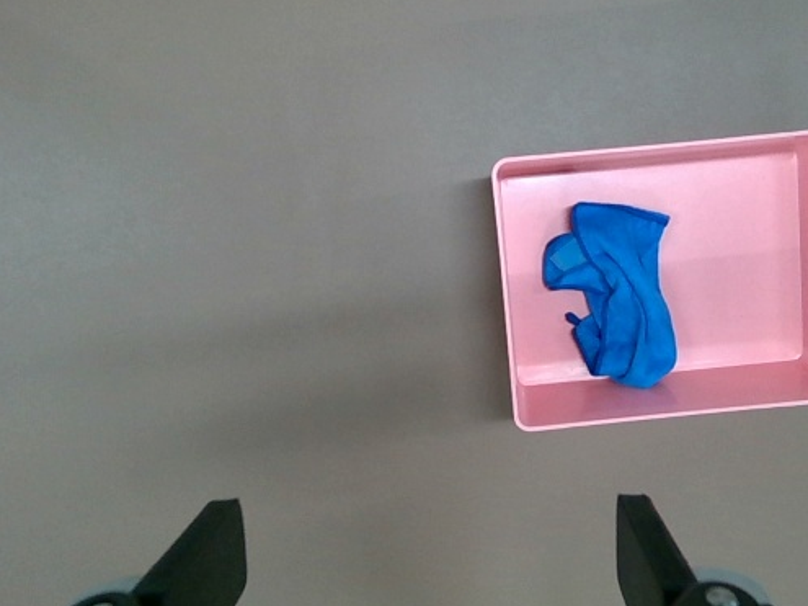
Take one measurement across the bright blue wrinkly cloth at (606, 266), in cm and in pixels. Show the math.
True size ≈ 16.9 cm
Opposite edges: (603, 205), (613, 378)
Size in pixels = sqrt((613 - 603)^2 + (378 - 205)^2) = 173 px
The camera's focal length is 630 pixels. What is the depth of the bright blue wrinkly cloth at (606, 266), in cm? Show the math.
Depth = focal length * true size / size in pixels = 630 * 16.9 / 173 = 61.5 cm
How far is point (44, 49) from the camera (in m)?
0.613
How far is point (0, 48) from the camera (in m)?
0.613
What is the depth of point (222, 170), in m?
0.628
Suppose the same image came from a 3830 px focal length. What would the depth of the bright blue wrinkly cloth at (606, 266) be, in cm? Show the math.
Depth = focal length * true size / size in pixels = 3830 * 16.9 / 173 = 374.1 cm
